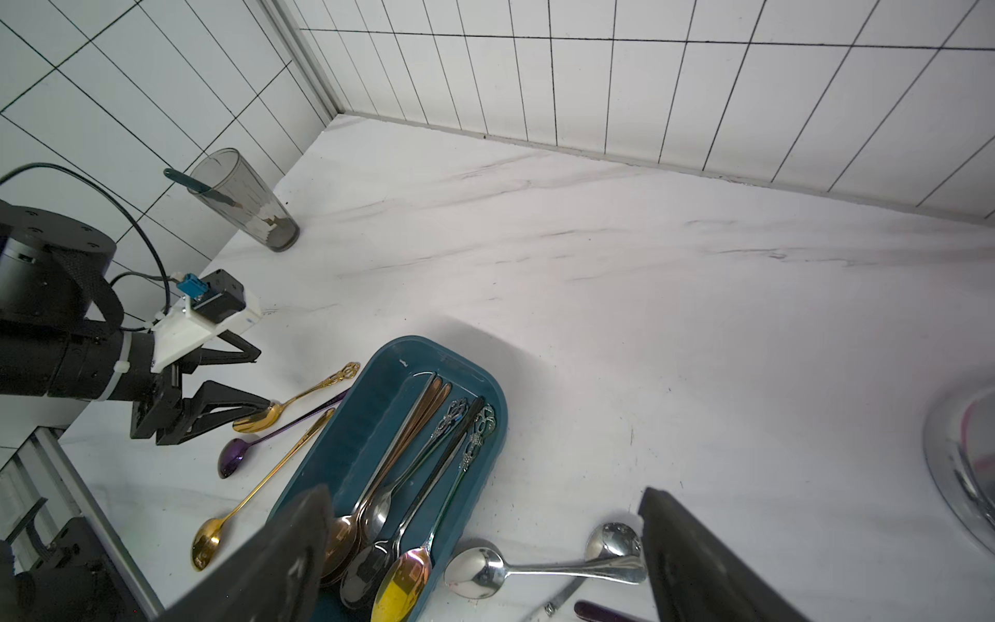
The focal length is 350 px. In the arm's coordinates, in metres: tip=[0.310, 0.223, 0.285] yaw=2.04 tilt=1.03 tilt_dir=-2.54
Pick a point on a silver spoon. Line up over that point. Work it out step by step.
Silver spoon: at (478, 571)
Going straight down, the gripper lands at: (548, 531)
Gap right in the image ≈ -0.061 m
Gap up in the image ≈ -0.028 m
Image right, in the arm's axes = (cos(yaw), sin(yaw)) = (cos(2.04), sin(2.04)) = (-0.452, 0.892)
Image up, in the arm's axes = (-sin(yaw), cos(yaw)) = (-0.892, -0.452)
Move = gap right × image right + gap up × image up = -0.061 × (-0.452, 0.892) + (-0.028) × (-0.892, -0.452) = (0.053, -0.042) m
New position = tip + move = (0.310, 0.223) + (0.053, -0.042) = (0.363, 0.181) m
Length of the move = √(0.053² + (-0.042)²) = 0.068 m
Already lined up (within 0.02 m)? 0.068 ≥ 0.02, so no
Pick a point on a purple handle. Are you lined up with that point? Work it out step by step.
Purple handle: at (316, 409)
Going straight down, the gripper lands at: (548, 531)
Gap right in the image ≈ -0.272 m
Gap up in the image ≈ 0.120 m
Image right, in the arm's axes = (cos(yaw), sin(yaw)) = (cos(2.04), sin(2.04)) = (-0.452, 0.892)
Image up, in the arm's axes = (-sin(yaw), cos(yaw)) = (-0.892, -0.452)
Move = gap right × image right + gap up × image up = -0.272 × (-0.452, 0.892) + 0.120 × (-0.892, -0.452) = (0.016, -0.297) m
New position = tip + move = (0.310, 0.223) + (0.016, -0.297) = (0.326, -0.074) m
Length of the move = √(0.016² + (-0.297)²) = 0.297 m
Lined up (within 0.02 m)? 0.297 ≥ 0.02, so no
